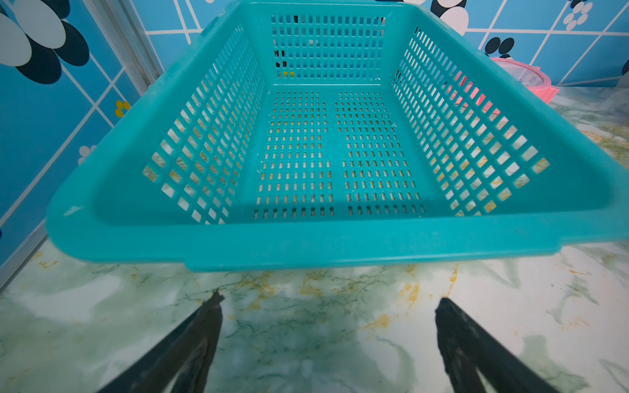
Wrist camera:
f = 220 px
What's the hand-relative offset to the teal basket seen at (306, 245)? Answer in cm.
left by 0.7, up by 3.1 and forward by 0.3
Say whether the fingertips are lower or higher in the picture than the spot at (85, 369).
higher
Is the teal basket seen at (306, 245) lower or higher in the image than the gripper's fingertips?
higher
